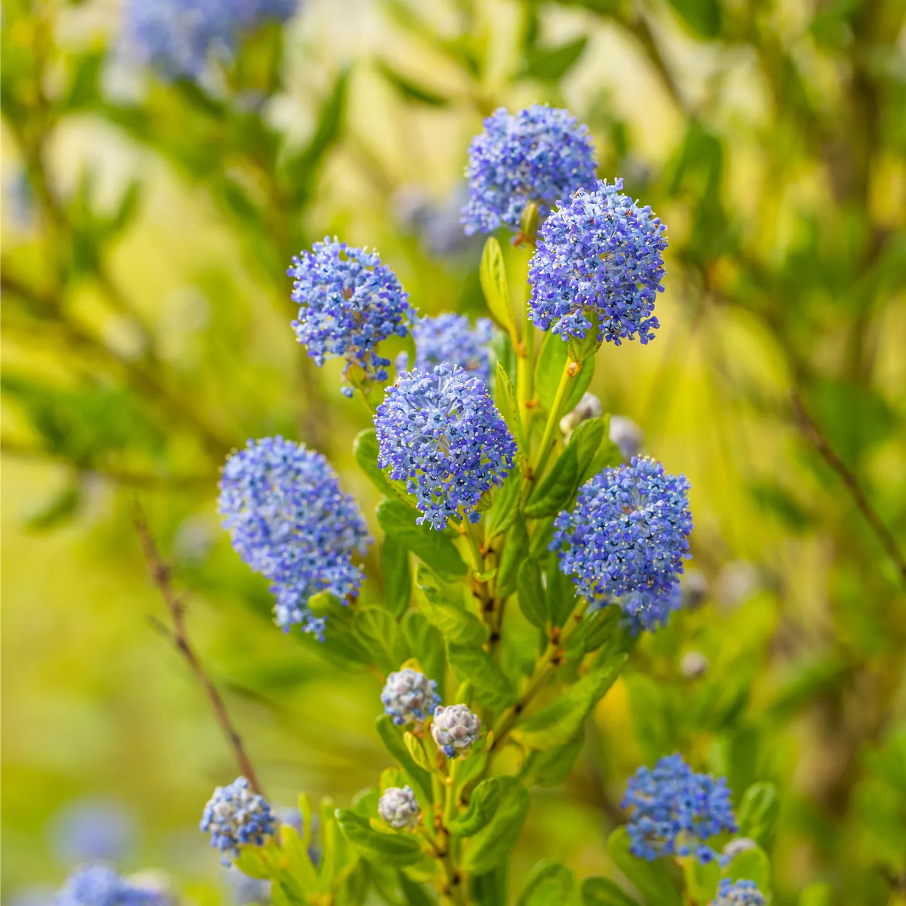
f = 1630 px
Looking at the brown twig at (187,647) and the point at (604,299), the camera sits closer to the point at (604,299).
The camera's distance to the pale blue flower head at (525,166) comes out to 31.1 centimeters.
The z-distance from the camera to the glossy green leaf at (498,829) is 29.7 centimeters.
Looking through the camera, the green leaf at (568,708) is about 29.8 centimeters away.
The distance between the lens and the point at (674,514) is 28.6 centimeters.
